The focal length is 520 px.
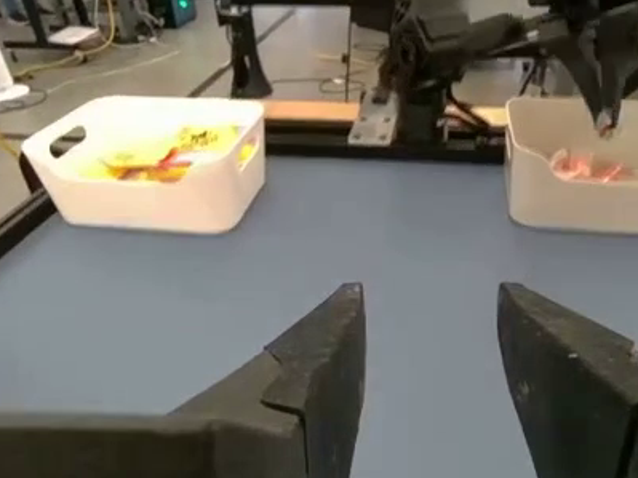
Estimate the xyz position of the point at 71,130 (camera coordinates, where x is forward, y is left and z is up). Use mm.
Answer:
(559, 249, 111)

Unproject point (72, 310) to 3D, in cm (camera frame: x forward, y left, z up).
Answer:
(42.8, 18.8, -5.5)

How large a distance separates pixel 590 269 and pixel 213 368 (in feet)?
1.005

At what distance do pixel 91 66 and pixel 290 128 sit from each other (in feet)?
11.782

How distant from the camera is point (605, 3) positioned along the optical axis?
33.7 centimetres

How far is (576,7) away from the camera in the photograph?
33.3cm

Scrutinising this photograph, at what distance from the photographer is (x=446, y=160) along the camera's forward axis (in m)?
0.580

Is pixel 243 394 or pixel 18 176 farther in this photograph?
pixel 18 176

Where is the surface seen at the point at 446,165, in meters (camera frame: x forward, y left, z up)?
(0.576, -0.146, 0.084)

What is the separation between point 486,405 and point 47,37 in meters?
4.436

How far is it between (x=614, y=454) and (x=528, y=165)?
40.9 centimetres

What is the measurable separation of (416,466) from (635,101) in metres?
0.426

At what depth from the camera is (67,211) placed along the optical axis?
521 mm

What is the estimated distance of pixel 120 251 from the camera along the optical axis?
491 mm

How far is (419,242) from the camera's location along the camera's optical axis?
462mm

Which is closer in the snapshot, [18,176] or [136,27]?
[18,176]

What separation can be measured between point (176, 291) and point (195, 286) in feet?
0.049

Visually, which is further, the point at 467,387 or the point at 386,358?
the point at 386,358

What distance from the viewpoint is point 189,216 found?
0.487m

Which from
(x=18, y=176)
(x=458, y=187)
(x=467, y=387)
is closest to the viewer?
(x=467, y=387)

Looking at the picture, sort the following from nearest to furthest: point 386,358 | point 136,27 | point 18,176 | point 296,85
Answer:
1. point 386,358
2. point 18,176
3. point 296,85
4. point 136,27

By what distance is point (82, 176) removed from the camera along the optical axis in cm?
50.9

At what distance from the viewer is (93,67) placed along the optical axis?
3696mm
